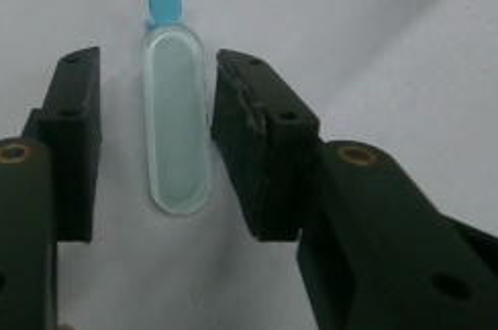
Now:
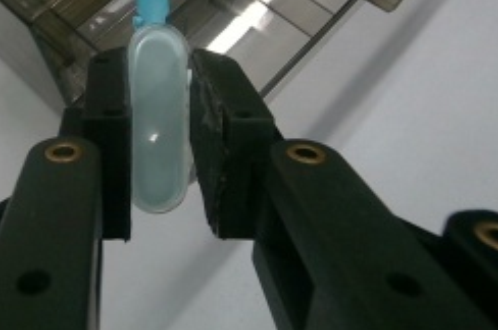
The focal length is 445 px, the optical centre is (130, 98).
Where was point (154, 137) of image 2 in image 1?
moved
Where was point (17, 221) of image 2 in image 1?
on the gripper
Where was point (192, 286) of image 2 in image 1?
[397, 12]
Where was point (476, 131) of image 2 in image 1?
out of view
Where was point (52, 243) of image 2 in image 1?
on the gripper
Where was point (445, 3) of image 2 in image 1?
out of view
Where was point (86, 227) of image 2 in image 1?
on the gripper
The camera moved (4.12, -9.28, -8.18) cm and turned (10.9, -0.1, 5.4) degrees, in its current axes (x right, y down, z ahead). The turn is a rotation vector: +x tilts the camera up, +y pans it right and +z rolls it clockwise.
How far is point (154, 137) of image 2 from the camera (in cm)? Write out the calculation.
Same point in image 1: it moved, so can't triangulate
Estimated depth ≈ 9.9 cm
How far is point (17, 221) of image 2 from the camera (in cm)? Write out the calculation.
Same point in image 1: it moves with the camera, so can't triangulate
Estimated depth ≈ 6.0 cm
